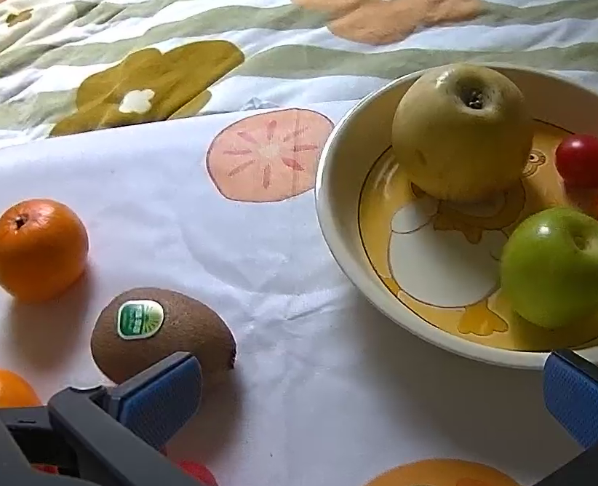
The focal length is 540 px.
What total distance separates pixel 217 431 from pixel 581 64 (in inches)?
25.70

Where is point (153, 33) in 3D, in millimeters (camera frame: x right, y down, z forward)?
(-235, -323, 788)

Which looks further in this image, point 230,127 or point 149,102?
point 149,102

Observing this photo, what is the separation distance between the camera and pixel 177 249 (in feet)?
0.945

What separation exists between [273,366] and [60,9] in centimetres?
94.8

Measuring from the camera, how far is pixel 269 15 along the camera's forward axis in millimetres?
766

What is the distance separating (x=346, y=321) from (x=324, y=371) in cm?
2.7

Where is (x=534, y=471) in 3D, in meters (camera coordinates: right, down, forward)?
(0.093, 0.094, 0.192)

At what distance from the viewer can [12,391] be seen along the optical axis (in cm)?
20.5

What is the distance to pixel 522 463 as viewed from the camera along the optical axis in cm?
19.5

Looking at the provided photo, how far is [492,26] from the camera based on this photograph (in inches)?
27.91

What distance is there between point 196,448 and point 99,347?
6.0cm

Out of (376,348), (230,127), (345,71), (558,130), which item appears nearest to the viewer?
(376,348)

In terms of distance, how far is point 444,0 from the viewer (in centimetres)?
75.7

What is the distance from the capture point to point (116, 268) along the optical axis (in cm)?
28.5

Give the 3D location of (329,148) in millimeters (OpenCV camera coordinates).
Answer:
(15, -47, 269)

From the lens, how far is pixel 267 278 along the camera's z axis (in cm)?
26.9

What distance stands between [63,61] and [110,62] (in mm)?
104

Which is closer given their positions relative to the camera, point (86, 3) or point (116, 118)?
point (116, 118)

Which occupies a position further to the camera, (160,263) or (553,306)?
(160,263)

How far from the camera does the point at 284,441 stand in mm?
217

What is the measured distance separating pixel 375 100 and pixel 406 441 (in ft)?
0.591

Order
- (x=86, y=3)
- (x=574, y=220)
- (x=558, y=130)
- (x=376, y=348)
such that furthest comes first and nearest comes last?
(x=86, y=3)
(x=558, y=130)
(x=376, y=348)
(x=574, y=220)
